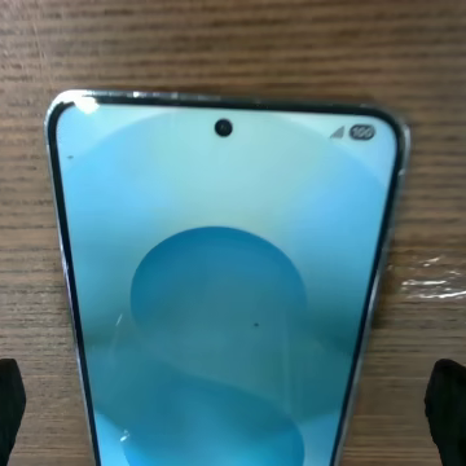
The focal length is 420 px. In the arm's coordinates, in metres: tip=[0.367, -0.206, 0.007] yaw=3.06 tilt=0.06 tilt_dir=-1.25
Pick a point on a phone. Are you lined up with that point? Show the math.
Phone: pixel (223, 414)
Spot straight below the gripper: (227, 354)
Offset right in the picture ≈ -0.001 m
Offset up in the picture ≈ -0.020 m
Picture right, in the arm's axes = (cos(yaw), sin(yaw)) = (cos(3.06), sin(3.06)) = (-0.997, 0.082)
Picture up, in the arm's axes = (-sin(yaw), cos(yaw)) = (-0.082, -0.997)
Move = offset right · picture right + offset up · picture up = -0.001 · (-0.997, 0.082) + (-0.020) · (-0.082, -0.997) = (0.003, 0.020) m
New position = tip + move = (0.367, -0.206) + (0.003, 0.020) = (0.370, -0.186) m
Length of the move = √(0.003² + 0.020²) = 0.02022 m
Lined up (within 0.02 m)? 0.02022 ≥ 0.02, so no
